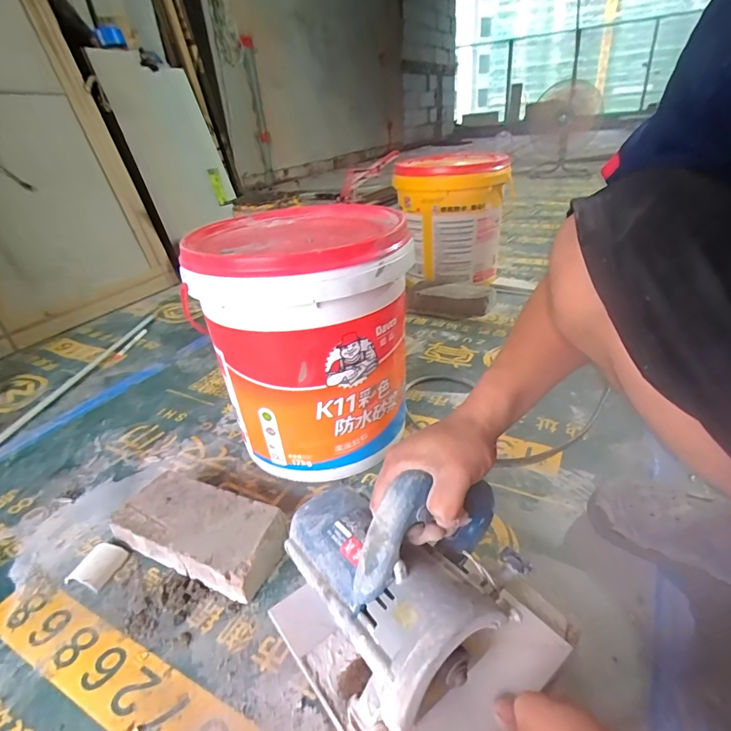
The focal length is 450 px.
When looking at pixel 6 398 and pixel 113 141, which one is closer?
pixel 6 398

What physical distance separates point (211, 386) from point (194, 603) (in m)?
0.498

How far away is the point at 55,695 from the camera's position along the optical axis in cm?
43.3

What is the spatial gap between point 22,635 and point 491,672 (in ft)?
1.618

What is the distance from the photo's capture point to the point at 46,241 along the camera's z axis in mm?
1187

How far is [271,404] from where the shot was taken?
60.0 cm

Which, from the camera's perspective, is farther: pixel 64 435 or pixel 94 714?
pixel 64 435

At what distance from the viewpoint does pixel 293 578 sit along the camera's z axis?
1.728ft

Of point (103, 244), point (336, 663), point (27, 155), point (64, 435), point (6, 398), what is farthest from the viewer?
point (103, 244)

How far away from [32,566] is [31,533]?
6.7 cm

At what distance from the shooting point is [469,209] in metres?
1.177

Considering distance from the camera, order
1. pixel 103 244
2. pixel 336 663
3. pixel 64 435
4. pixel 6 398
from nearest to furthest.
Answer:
pixel 336 663 → pixel 64 435 → pixel 6 398 → pixel 103 244

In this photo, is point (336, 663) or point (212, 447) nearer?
point (336, 663)

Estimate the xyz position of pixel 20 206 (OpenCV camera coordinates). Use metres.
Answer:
(-0.870, -0.400, 1.124)

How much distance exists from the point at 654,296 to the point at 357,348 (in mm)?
353

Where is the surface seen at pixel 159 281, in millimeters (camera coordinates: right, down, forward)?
(-667, -274, 1447)

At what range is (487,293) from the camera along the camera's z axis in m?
1.167

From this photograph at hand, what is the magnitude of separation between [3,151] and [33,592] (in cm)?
106.3

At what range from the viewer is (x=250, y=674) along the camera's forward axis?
440 mm

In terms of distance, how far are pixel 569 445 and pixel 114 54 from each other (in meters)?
1.649

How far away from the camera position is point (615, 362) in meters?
0.334

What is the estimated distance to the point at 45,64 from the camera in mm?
1067

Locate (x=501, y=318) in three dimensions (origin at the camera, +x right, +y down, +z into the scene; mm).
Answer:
(342, -117, 1125)
